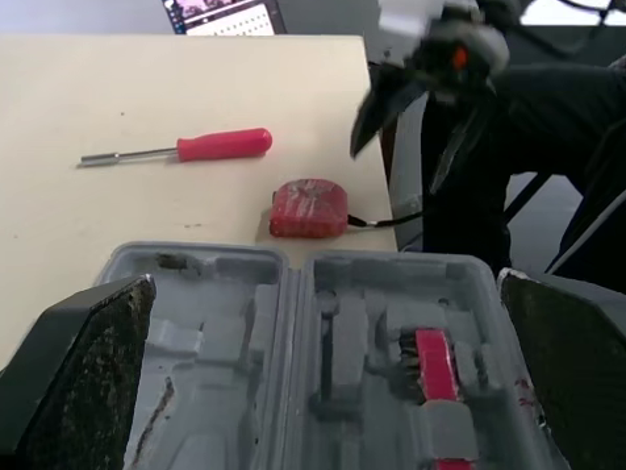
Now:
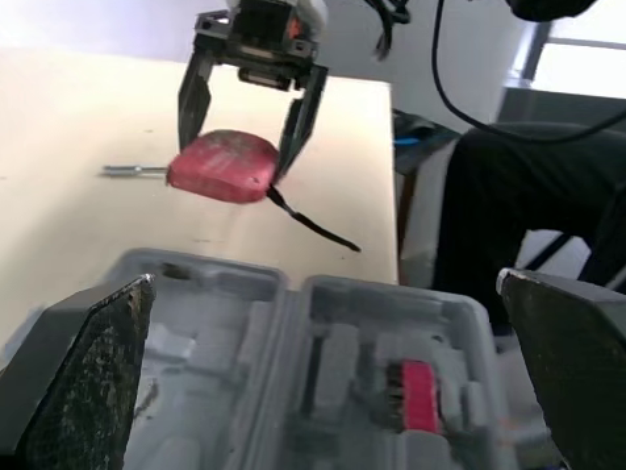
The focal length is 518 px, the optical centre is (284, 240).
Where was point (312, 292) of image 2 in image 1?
[314, 268]
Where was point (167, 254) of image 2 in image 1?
[162, 245]
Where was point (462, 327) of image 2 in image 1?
[468, 287]
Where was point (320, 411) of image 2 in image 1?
[339, 391]
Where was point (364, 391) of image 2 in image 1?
[380, 365]
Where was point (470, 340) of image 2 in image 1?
[478, 301]
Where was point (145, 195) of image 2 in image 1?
[127, 183]
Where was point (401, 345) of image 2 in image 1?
[411, 313]
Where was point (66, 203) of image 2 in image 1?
[46, 200]
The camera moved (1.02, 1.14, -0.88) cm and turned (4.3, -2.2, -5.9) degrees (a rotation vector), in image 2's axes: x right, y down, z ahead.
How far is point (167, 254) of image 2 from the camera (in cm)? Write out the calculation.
In image 1: (162, 245)
Lens distortion: small
Corrected for the turn = (162, 245) rotated by (-4.3, 2.2, 5.9) degrees = (181, 272)
Shift in y = 272 - 254 = 18 px
Pixels from centre = 272 - 240 = 32 px
Depth = (focal length · move down - pixels from centre · move ahead) / shift = (518 · 1.14 - 32 · (-0.88)) / 18 = (590.52 - (-28.16)) / 18 = 618.68 / 18 = 34.4 cm
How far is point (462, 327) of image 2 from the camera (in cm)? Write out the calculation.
In image 1: (468, 287)
Lens distortion: small
Corrected for the turn = (468, 287) rotated by (-4.3, 2.2, 5.9) degrees = (485, 348)
Shift in x = 485 - 462 = 23 px
Pixels from centre = 485 - 284 = 201 px
Depth = (focal length · move right - pixels from centre · move ahead) / shift = (518 · 1.02 - 201 · (-0.88)) / 23 = (528.36 - (-176.88)) / 23 = 705.24 / 23 = 30.7 cm
